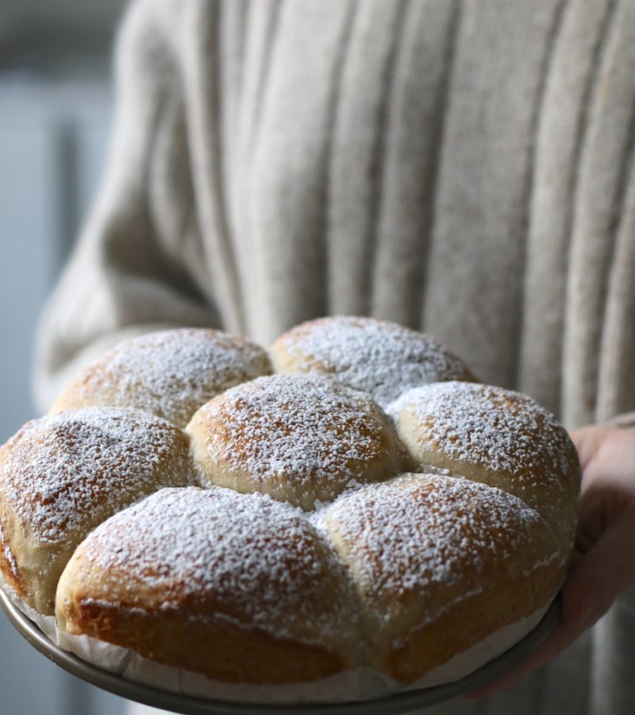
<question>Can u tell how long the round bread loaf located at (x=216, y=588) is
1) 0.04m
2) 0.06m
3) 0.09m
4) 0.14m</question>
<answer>3) 0.09m</answer>
